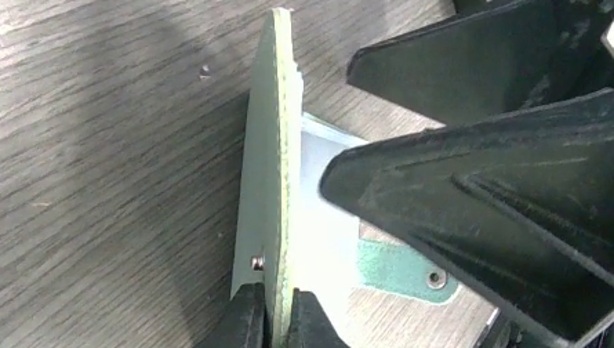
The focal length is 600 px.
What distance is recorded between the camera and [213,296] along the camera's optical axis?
0.635 ft

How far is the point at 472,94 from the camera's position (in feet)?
0.752

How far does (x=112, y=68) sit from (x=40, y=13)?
2.2 centimetres

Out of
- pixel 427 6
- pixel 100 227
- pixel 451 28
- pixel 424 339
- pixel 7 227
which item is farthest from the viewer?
pixel 424 339

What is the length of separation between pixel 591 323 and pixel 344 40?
134 mm

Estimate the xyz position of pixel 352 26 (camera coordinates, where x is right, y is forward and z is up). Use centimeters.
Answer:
(1.7, 23.6, 5.6)

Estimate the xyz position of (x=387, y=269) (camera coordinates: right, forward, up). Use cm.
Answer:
(3.1, 23.1, -3.7)

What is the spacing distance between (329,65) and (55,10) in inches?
4.50

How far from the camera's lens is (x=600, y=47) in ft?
0.708

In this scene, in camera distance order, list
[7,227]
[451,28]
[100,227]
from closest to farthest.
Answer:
[7,227], [100,227], [451,28]

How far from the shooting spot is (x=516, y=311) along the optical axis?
15.7 centimetres

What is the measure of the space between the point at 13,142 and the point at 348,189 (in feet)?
0.267

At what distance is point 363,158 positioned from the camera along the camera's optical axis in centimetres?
15.3

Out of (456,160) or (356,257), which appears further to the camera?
(356,257)

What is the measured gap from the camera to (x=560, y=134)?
134mm

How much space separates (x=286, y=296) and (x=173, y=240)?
0.230 ft

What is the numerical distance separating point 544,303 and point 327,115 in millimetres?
108

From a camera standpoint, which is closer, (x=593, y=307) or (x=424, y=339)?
(x=593, y=307)

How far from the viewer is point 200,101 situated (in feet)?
0.571

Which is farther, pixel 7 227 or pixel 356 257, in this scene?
pixel 356 257

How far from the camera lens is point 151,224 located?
166 millimetres

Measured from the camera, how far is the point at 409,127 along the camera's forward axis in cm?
29.5

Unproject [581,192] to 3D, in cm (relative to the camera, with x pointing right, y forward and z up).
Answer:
(6.7, 14.7, -0.5)
